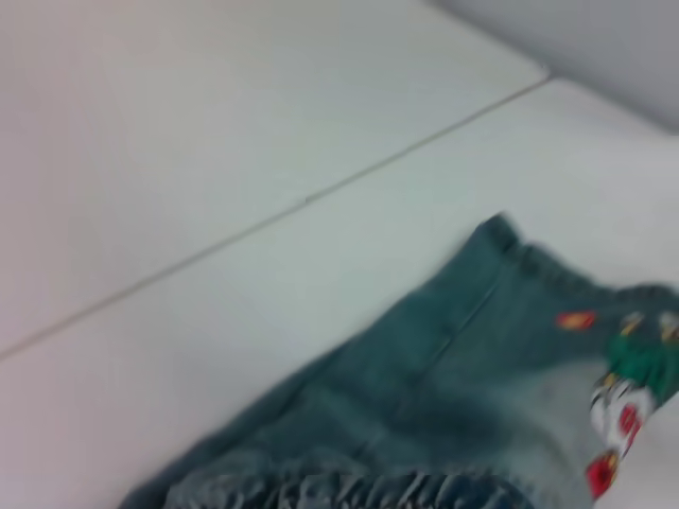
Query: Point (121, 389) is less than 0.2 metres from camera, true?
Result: No
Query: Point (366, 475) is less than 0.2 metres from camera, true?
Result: No
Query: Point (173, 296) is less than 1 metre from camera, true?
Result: Yes
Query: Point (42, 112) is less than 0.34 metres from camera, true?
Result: No
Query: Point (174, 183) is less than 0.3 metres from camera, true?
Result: No
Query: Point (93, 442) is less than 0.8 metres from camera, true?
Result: Yes
